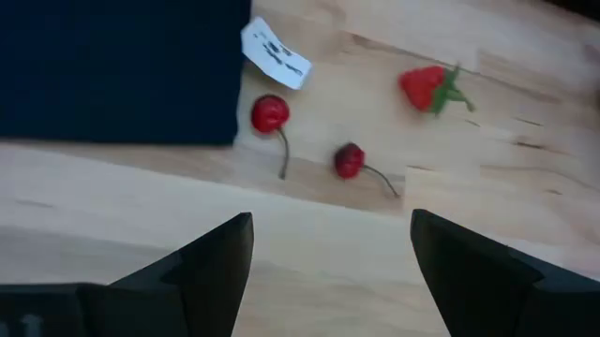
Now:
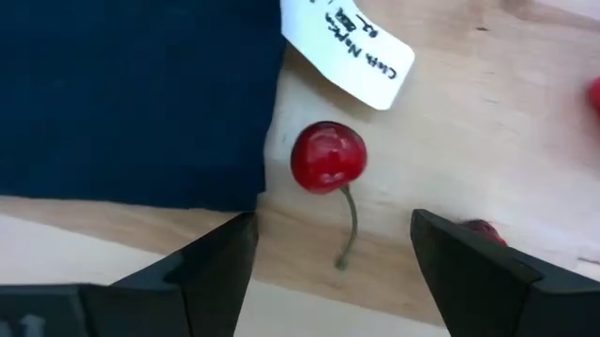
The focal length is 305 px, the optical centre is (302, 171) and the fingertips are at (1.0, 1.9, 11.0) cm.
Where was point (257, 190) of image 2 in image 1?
[233, 131]
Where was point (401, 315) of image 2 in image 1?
[319, 201]
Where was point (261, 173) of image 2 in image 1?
[236, 120]
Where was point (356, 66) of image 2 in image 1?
[281, 69]
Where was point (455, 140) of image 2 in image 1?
[336, 107]
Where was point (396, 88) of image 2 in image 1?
[303, 79]
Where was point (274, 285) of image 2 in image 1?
[245, 189]
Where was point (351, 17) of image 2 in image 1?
[276, 45]
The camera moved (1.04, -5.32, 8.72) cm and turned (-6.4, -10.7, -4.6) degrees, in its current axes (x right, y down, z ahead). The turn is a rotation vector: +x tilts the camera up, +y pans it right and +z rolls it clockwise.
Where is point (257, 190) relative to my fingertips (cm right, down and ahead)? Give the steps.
Same point in image 1: (233, 131)
Lens distortion: small
Without the rotation = (233, 131) rotated by (6.4, 10.7, 4.6) degrees = (295, 94)
Parallax in y = 94 - 190 = -96 px
Pixels from centre = 94 - 171 = -77 px
Depth = (focal length * move down - pixels from centre * move ahead) / parallax = (305 * (-5.32) - (-77) * 8.72) / (-96) = (-1622.6 - (-671.44)) / (-96) = -951.16 / (-96) = 9.9 cm
Right of the camera = (x - centre x) * depth / focal length = (257 - 302) * 9.9 / 305 = -1.5 cm
Down from the camera = (y - centre y) * depth / focal length = (190 - 171) * 9.9 / 305 = 0.6 cm
From the fingertips = (right, down, depth) - fingertips = (-1.5, 0.6, 9.9) - (1.0, 1.9, 11.0) = (-2.5, -1.3, -1.1) cm
Between the fingers? maybe
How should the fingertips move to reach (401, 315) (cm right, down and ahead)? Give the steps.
Same point in image 1: (319, 201)
Lens distortion: small
Without the rotation = (319, 201) rotated by (6.4, 10.7, 4.6) degrees = (376, 171)
Parallax in y = 171 - 315 = -144 px
Pixels from centre = 171 - 171 = 0 px
Depth = (focal length * move down - pixels from centre * move ahead) / parallax = (305 * (-5.32) - 0 * 8.72) / (-144) = (-1622.6 - 0) / (-144) = -1622.6 / (-144) = 11.3 cm
Right of the camera = (x - centre x) * depth / focal length = (401 - 302) * 11.3 / 305 = 3.7 cm
Down from the camera = (y - centre y) * depth / focal length = (315 - 171) * 11.3 / 305 = 5.3 cm
From the fingertips = (right, down, depth) - fingertips = (3.7, 5.3, 11.3) - (1.0, 1.9, 11.0) = (2.7, 3.4, 0.3) cm
Between the fingers? no
